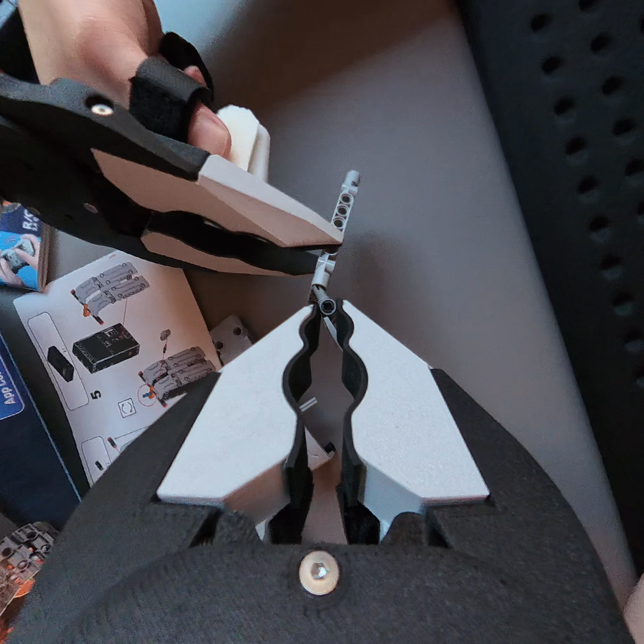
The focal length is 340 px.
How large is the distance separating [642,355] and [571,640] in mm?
203

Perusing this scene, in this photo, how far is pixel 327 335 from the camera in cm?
22.3

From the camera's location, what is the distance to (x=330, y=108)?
0.212 m

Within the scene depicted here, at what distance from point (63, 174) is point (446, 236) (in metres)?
0.194

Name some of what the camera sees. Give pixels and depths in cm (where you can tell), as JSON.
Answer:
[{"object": "grey beam", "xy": [341, 213], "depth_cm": 16.1}, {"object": "table", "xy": [428, 195], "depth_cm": 20.9}, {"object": "black pin", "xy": [325, 305]}]

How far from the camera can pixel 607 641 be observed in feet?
0.142

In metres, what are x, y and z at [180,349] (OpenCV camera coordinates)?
(-0.096, 0.020, 0.232)

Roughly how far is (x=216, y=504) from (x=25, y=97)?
0.485 ft

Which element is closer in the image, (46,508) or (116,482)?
(116,482)

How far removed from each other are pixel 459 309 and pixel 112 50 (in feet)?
0.676

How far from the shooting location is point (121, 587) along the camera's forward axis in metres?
0.048

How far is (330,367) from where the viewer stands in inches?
8.83

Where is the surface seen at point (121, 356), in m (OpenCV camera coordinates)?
(-0.138, 0.025, 0.238)

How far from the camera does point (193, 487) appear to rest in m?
0.065

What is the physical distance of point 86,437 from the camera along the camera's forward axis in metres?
0.242

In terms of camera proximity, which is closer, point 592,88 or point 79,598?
point 79,598

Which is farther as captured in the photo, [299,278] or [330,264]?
[299,278]

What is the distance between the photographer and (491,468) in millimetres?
67
